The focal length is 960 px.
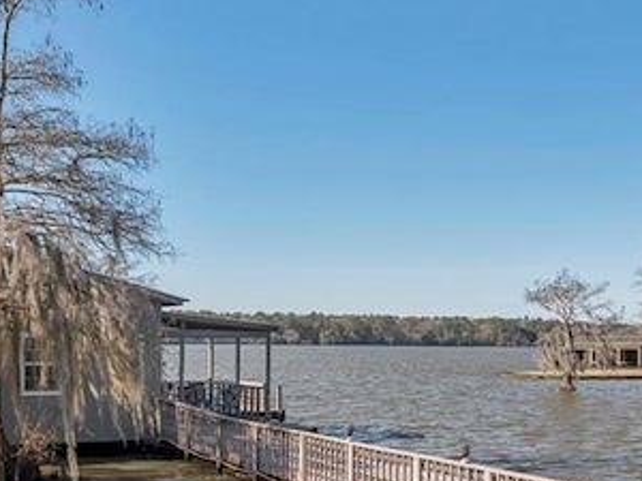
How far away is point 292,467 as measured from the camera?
1526cm

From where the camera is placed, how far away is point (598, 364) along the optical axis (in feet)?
205

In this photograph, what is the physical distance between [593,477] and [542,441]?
6851 mm

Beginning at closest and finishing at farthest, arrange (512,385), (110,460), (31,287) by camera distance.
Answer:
1. (31,287)
2. (110,460)
3. (512,385)

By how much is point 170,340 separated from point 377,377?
37911 millimetres

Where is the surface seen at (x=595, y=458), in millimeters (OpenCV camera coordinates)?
(6002, 4769, 20444)

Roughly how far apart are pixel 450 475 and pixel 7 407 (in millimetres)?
10684

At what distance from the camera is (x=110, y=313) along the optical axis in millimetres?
15165

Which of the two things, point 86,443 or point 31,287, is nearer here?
point 31,287

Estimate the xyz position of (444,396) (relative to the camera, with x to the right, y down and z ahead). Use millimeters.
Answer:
(5538, 7029, 42611)

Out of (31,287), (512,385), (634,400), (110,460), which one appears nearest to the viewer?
(31,287)

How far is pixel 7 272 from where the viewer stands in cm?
1474

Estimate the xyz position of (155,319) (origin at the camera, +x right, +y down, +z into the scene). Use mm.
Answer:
(-2924, 1415, 17225)

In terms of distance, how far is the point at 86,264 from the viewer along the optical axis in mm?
15390

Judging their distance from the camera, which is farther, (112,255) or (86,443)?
(86,443)

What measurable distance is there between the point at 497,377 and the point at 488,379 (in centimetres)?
285

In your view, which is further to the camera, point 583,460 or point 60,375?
point 583,460

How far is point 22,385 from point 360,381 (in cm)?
3936

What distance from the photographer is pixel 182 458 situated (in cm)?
1975

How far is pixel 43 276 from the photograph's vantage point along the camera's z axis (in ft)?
48.5

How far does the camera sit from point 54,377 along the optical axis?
1624 cm

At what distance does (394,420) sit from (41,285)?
59.1 ft

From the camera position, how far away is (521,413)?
109ft
